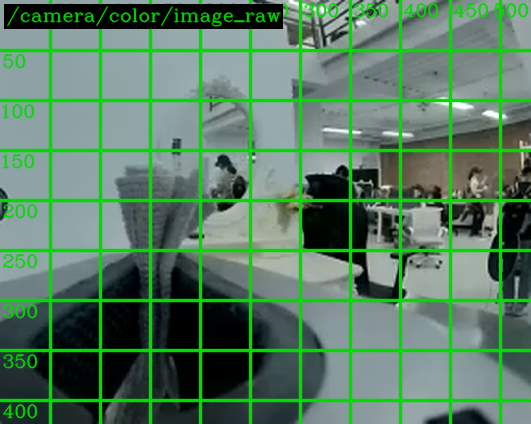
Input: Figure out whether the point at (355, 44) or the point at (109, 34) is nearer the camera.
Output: the point at (109, 34)
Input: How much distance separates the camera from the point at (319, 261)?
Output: about 4.6ft
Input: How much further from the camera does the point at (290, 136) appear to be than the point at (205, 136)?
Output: about 0.7ft
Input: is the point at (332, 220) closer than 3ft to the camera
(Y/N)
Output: N
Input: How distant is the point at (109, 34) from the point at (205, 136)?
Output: about 2.3ft
